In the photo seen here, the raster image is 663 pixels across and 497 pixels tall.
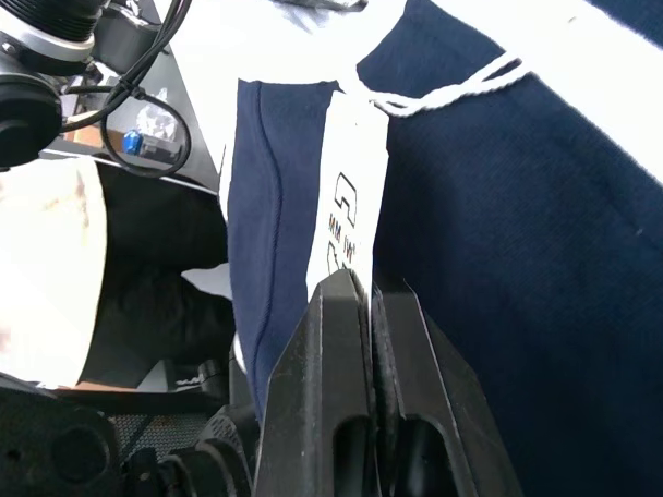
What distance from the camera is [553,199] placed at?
0.089 meters

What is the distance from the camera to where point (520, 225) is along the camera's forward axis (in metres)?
0.092

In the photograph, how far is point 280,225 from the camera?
6.25 inches

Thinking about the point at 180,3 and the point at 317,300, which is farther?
the point at 180,3

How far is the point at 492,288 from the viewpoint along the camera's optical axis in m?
0.096

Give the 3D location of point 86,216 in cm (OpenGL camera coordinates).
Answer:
(-44.4, 5.8, -76.3)

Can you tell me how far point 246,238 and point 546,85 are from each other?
0.125m

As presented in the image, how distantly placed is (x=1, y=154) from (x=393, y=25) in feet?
0.788

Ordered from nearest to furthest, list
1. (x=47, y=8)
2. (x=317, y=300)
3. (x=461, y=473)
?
1. (x=461, y=473)
2. (x=317, y=300)
3. (x=47, y=8)

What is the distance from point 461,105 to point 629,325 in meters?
0.060

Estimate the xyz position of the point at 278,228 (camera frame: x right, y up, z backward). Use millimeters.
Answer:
(-20, 7, -159)

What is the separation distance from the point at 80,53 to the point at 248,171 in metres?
0.145

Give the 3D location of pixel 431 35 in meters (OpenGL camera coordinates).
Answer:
(0.027, 0.058, -0.116)

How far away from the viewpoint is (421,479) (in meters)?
0.061

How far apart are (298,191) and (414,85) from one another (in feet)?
0.185

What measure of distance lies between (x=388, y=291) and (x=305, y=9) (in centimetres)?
14.4

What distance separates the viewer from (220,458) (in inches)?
8.30

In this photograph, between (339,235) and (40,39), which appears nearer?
(339,235)

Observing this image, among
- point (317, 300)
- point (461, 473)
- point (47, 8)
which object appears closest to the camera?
point (461, 473)

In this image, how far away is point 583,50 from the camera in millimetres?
91

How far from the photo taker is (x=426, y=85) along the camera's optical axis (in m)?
0.114

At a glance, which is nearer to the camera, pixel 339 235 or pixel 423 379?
pixel 423 379

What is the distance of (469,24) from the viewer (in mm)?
107
